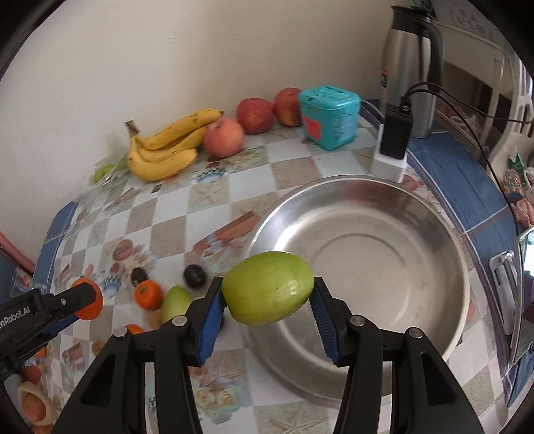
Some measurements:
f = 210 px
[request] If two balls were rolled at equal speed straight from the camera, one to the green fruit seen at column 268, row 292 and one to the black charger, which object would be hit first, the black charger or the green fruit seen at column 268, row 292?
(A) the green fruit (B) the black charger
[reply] A
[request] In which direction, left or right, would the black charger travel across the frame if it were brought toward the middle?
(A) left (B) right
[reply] A
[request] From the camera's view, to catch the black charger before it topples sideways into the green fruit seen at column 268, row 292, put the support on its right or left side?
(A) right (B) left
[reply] B
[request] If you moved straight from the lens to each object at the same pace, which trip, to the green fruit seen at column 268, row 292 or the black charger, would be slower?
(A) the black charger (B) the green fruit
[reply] A
